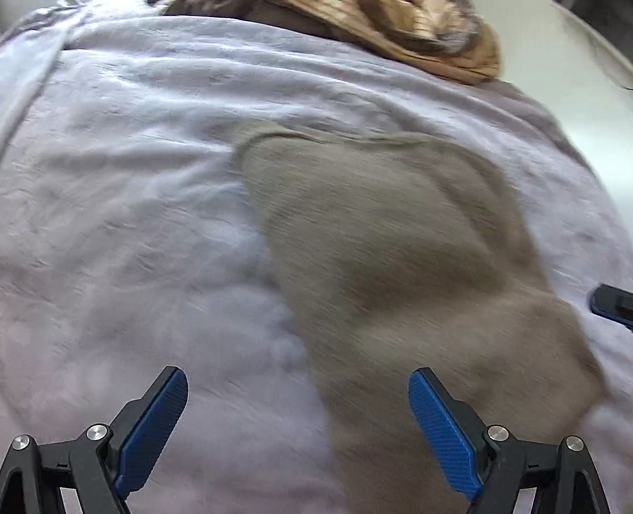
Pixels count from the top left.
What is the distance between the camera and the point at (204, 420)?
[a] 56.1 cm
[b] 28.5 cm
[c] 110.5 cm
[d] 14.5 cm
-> [d]
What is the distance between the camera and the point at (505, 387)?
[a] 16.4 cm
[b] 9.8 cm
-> [a]
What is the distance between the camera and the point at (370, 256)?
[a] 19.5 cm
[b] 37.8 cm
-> [a]
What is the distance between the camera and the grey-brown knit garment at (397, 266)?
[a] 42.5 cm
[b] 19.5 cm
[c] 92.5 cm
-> [b]
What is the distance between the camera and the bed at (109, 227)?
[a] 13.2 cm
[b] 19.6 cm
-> [b]
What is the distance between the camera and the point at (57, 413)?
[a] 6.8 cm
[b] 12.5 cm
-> [b]
